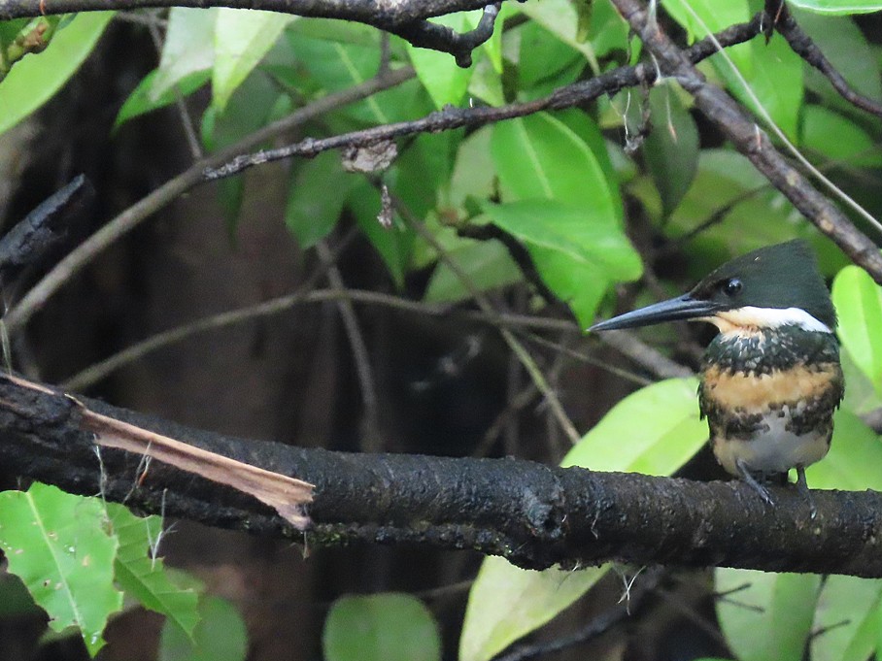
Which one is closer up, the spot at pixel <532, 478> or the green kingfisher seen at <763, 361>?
I'd say the spot at pixel <532, 478>.
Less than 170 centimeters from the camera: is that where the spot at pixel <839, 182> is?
yes
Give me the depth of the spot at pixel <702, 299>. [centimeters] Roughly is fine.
72 centimeters, roughly.
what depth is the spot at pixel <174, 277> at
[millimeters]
Roughly 910 millimeters from the viewpoint.
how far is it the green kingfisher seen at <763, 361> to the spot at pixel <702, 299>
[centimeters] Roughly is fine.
Approximately 4 centimeters.
